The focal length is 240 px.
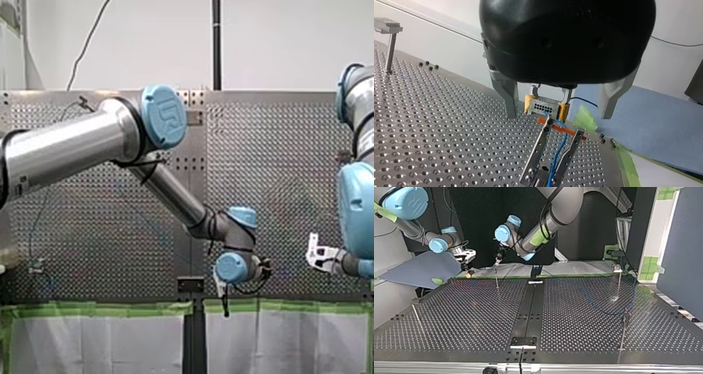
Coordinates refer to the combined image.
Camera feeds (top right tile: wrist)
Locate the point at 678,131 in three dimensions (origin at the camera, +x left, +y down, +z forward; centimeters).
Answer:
(-46.4, 10.2, 80.0)

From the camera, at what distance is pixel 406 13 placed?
3.703 feet

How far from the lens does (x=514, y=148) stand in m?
0.432

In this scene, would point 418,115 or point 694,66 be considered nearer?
point 418,115

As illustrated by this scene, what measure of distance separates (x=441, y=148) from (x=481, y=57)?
859 millimetres

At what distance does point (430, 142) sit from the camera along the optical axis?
36.1cm

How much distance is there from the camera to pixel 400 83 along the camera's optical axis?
1.645 feet

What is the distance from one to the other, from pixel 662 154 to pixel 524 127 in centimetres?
42.8

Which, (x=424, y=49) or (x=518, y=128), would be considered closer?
(x=518, y=128)

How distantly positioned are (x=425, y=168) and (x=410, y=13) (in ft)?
3.503

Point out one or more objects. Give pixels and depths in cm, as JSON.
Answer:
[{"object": "clip", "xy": [538, 150], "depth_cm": 18.3}]

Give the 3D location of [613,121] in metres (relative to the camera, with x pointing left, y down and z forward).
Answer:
(-0.240, 0.070, 0.783)

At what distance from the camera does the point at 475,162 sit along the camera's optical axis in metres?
0.360

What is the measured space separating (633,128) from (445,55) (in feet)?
3.048

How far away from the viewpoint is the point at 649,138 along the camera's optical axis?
734 millimetres

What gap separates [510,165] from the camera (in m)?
0.382

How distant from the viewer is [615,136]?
0.717m

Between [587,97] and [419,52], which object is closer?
[587,97]
